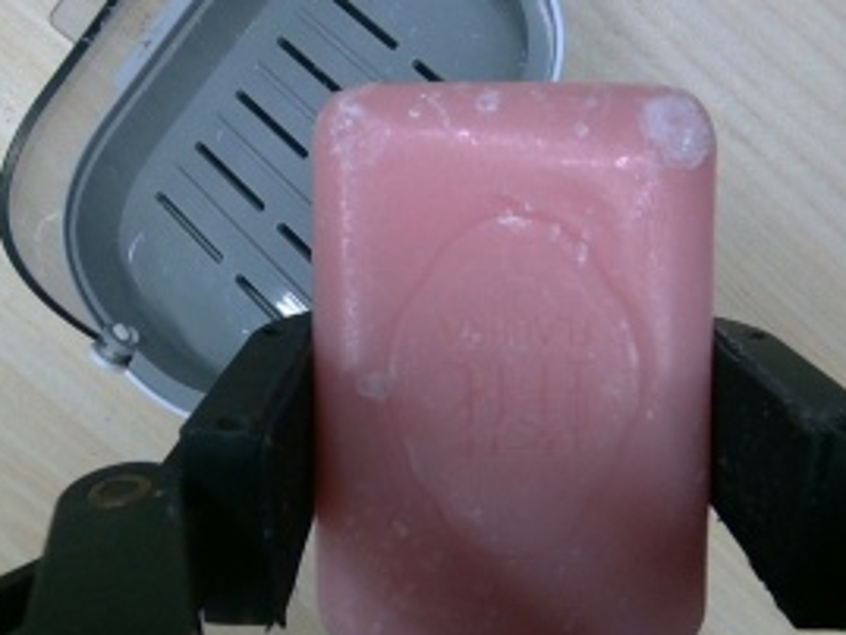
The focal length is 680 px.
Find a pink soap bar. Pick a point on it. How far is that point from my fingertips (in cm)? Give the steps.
Where the fingertips would meet: pixel (498, 372), depth ≈ 11.2 cm
Pink soap bar: pixel (514, 199), depth ≈ 8.1 cm
Forward = object depth - fingertip depth = 8.1 - 11.2 = -3.1 cm
Right of the fingertips ≈ -0.1 cm
Down from the fingertips ≈ -2.3 cm
Total distance = √(forward² + right² + down²) = √((-3.1)² + (-0.1)² + (-2.3)²) = 3.9 cm
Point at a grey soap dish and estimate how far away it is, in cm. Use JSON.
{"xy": [155, 171], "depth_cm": 17.1}
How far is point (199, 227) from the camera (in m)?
0.168
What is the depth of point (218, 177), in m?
0.167
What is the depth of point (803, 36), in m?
0.185
